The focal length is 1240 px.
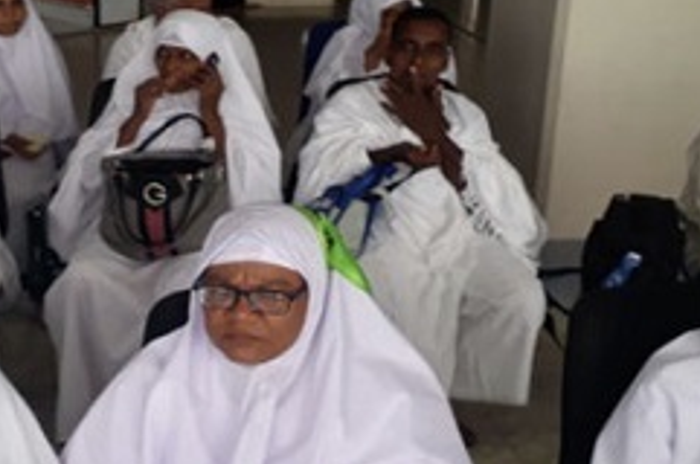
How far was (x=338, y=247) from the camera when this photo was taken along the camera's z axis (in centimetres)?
203

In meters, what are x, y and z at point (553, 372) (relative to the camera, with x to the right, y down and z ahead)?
(0.65, 0.46, 4.17)

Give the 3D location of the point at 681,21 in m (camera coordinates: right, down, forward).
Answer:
(1.20, -0.78, 4.83)

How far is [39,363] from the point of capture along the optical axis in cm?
394

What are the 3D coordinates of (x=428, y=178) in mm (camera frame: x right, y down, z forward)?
(209, -148, 3496)

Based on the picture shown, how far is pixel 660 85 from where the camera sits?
4.89 metres

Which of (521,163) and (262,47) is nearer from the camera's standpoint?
(521,163)

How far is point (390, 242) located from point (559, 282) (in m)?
0.52

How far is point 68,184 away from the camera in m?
3.56

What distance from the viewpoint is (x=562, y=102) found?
4.83m

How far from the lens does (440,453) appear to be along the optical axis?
1925 millimetres

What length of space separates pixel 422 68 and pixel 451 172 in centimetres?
31

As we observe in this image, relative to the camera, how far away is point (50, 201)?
12.0 ft

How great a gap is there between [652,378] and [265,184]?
70.5 inches

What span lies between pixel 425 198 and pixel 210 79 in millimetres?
709

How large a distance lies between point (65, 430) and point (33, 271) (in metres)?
0.64

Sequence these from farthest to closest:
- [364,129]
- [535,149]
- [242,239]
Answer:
[535,149] > [364,129] > [242,239]

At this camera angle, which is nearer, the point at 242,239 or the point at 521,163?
the point at 242,239

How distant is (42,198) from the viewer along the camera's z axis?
404 centimetres

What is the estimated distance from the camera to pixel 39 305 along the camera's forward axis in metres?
3.92

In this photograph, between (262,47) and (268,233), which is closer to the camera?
(268,233)

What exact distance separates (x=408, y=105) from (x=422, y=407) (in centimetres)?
175

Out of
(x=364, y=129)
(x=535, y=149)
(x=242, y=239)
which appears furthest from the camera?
(x=535, y=149)
